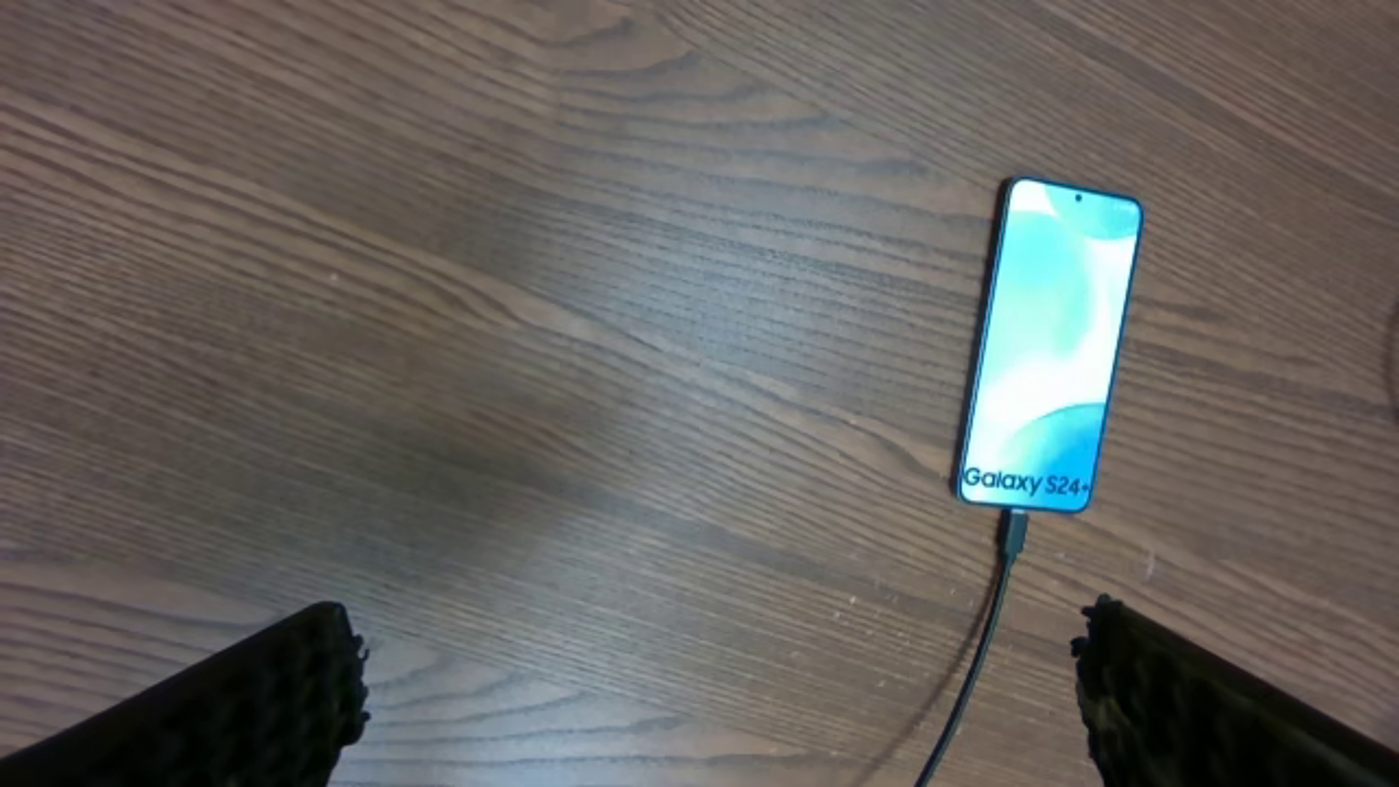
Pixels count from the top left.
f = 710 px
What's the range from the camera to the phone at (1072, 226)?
33.7 cm

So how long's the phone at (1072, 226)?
15.6 cm

